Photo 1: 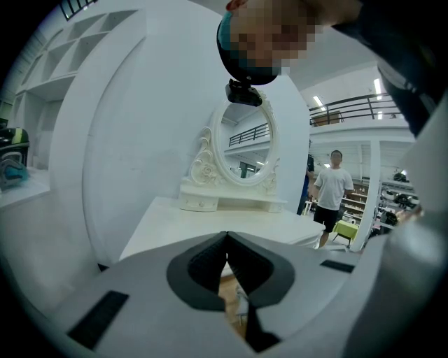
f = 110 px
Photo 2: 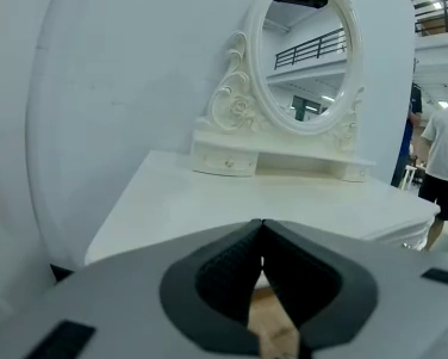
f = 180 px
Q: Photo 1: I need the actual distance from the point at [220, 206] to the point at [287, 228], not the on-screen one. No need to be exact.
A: About 34 cm, straight-line.
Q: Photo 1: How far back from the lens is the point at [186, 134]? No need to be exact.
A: The point at [186, 134] sits about 51 cm away.
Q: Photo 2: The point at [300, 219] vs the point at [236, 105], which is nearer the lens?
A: That would be the point at [300, 219].
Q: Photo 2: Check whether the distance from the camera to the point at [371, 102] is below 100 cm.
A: yes
